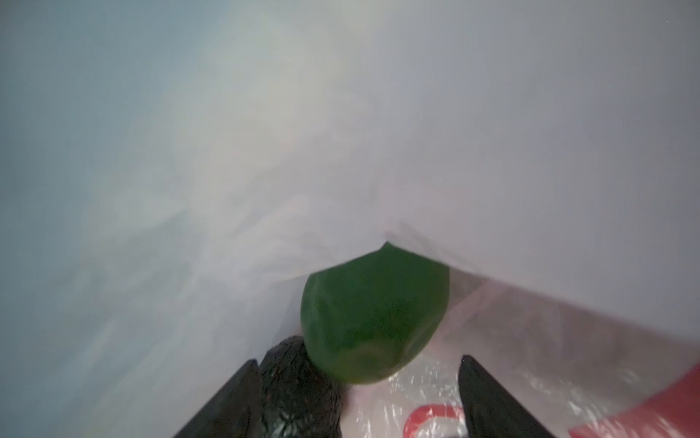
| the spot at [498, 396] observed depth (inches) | 2.8 |
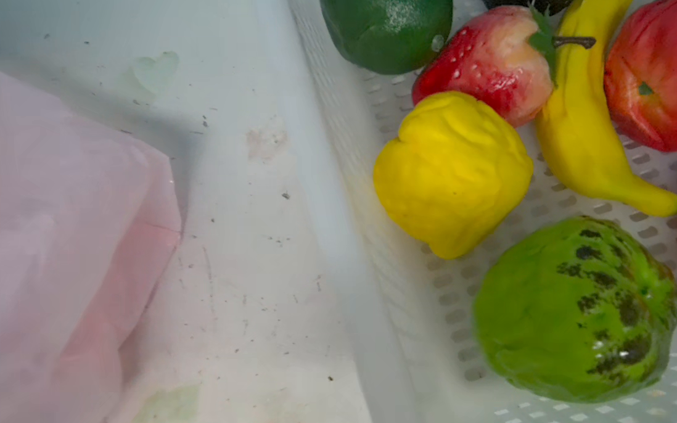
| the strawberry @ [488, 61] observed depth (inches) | 8.3 |
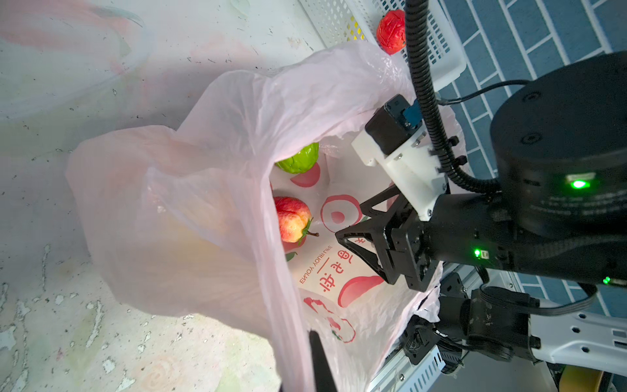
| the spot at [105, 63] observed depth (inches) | 10.7 |
